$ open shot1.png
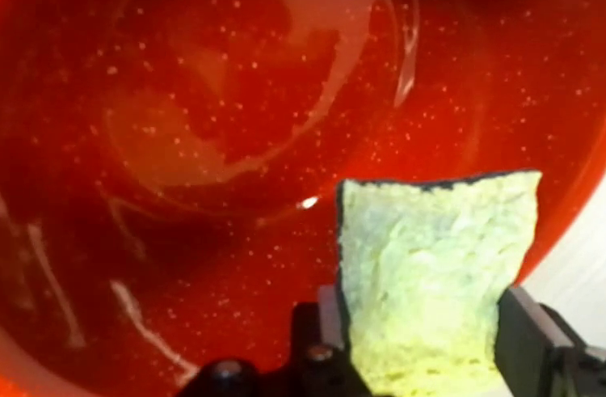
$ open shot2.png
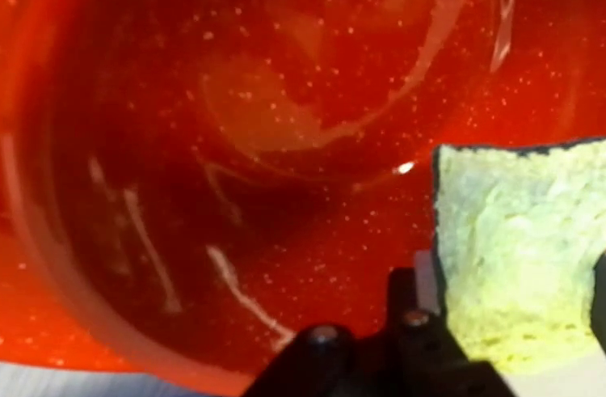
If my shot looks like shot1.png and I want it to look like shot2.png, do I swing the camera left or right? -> Left.
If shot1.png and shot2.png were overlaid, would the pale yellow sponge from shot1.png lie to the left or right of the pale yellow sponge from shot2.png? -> Left.
